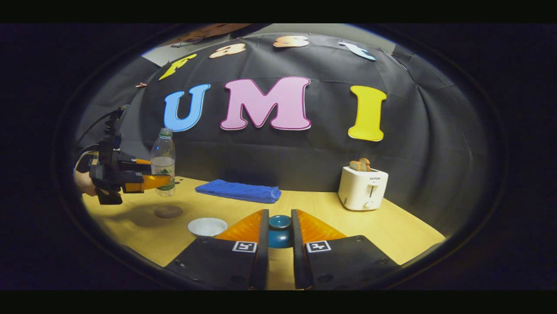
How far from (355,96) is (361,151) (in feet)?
0.916

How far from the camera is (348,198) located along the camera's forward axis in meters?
0.366

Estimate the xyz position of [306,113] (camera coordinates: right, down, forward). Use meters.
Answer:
(0.106, -0.236, 0.457)

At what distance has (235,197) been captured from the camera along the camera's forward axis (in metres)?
0.462

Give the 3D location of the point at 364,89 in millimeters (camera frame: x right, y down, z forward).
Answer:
(384, -395, 370)

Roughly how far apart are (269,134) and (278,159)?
0.117 m

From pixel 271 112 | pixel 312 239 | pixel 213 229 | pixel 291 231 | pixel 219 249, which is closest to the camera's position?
pixel 219 249

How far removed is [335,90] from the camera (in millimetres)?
405

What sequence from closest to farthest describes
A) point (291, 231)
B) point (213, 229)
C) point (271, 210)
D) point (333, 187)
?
point (291, 231) → point (213, 229) → point (271, 210) → point (333, 187)

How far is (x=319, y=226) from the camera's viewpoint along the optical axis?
101mm

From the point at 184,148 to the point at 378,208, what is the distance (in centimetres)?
94.3

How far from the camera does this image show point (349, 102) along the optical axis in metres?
0.415

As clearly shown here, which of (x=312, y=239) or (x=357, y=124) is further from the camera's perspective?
(x=357, y=124)

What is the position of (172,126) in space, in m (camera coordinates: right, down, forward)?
(-0.613, -0.271, 0.518)

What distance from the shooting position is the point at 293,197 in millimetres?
507

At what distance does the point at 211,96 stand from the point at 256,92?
224 millimetres

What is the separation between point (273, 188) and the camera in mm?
549

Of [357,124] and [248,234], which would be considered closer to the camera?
[248,234]

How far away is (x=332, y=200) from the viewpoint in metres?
0.471

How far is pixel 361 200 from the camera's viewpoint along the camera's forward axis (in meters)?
0.332

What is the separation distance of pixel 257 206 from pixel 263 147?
26.1cm

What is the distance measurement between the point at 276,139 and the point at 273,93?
0.718ft

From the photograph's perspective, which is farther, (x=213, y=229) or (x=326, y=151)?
(x=326, y=151)
